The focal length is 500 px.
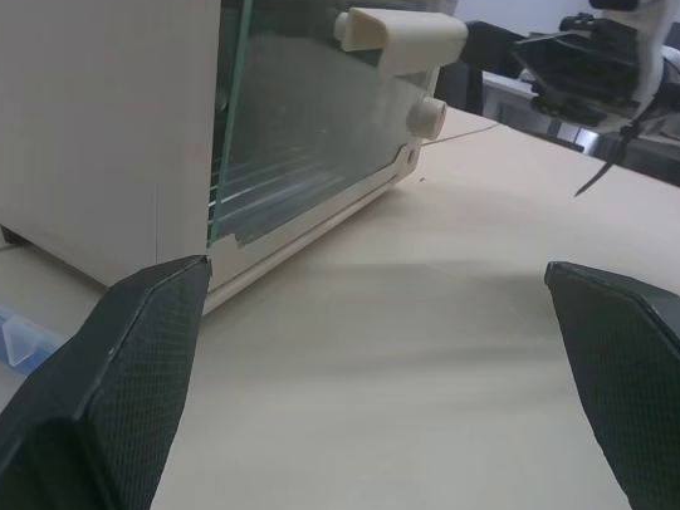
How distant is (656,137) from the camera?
31.6 centimetres

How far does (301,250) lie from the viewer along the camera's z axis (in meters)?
0.336

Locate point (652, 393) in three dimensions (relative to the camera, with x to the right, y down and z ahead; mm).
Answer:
(44, 19, 68)

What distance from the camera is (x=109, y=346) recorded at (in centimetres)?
6.4

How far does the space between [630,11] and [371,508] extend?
11.13 inches

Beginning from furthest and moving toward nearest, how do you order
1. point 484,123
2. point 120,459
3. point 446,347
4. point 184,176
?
point 484,123
point 446,347
point 184,176
point 120,459

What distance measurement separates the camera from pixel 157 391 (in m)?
0.074

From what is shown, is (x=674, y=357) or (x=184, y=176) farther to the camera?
(x=184, y=176)

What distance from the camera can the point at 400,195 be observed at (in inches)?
17.54

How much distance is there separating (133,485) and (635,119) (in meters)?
0.327

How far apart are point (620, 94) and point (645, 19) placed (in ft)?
0.134

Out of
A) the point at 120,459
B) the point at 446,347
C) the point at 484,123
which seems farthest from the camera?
the point at 484,123

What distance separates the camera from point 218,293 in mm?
243

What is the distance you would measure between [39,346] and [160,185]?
0.089 meters

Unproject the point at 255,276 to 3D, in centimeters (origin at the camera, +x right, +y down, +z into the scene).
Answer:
(-4.6, 1.2, 27.0)

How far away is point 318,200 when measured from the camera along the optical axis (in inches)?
12.08

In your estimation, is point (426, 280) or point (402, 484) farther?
point (426, 280)

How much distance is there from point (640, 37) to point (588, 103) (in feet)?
0.140

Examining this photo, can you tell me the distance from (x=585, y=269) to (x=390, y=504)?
13.8cm

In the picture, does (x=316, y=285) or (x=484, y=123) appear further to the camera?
(x=484, y=123)

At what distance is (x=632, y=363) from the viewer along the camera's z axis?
2.86 inches

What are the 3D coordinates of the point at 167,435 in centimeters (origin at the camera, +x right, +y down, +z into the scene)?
(-2.7, 2.8, 7.8)

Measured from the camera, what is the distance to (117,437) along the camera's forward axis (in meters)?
0.063
